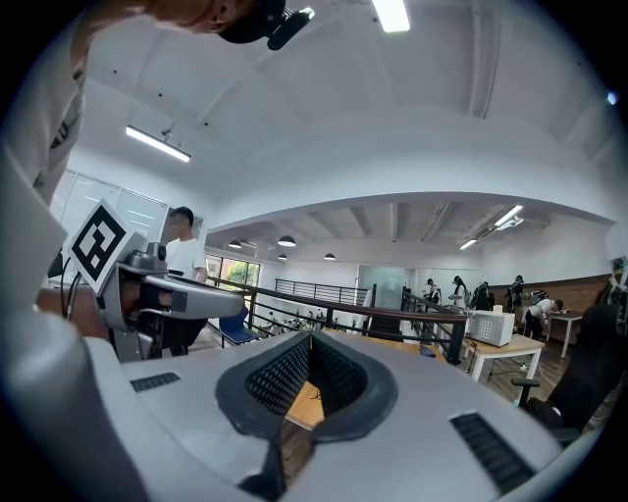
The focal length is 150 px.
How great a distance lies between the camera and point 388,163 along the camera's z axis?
1.420 m

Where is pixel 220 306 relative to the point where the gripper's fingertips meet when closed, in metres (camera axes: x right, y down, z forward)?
(-0.086, -0.003, 0.023)

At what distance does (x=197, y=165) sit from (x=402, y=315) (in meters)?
4.572

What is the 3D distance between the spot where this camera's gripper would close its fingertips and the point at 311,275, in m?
6.977

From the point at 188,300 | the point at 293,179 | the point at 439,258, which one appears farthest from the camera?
the point at 439,258

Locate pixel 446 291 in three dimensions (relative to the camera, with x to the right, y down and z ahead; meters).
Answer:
(4.942, 1.303, 4.283)

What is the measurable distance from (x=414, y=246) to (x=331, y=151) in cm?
527.9

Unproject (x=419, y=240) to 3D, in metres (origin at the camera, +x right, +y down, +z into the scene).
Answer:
(4.295, -0.637, 5.208)

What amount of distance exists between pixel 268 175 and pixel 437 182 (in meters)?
2.507

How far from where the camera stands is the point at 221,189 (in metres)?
3.257

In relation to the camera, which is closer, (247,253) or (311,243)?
(247,253)

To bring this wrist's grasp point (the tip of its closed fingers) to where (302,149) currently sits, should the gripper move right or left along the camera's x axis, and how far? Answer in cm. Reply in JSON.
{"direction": "left", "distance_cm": 16.4}

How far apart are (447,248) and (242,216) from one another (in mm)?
6845

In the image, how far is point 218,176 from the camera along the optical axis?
3.072 metres

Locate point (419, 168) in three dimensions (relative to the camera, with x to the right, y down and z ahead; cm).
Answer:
(113.0, -94.0, 123.4)

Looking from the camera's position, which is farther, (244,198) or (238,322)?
(244,198)

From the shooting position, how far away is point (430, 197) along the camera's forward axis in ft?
3.963

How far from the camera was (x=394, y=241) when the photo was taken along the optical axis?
5.585m

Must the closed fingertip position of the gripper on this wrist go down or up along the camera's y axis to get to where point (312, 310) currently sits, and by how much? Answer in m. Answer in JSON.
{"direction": "down", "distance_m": 2.265}

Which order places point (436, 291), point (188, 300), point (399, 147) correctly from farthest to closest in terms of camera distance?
1. point (436, 291)
2. point (399, 147)
3. point (188, 300)

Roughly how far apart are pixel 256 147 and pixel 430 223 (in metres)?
5.345

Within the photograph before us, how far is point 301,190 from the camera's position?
75.51 inches

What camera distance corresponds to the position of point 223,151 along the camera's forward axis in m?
2.491

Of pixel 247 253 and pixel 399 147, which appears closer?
pixel 399 147

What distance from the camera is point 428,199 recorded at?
4.089 feet

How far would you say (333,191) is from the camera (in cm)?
167.0

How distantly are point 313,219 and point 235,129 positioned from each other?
349.6cm
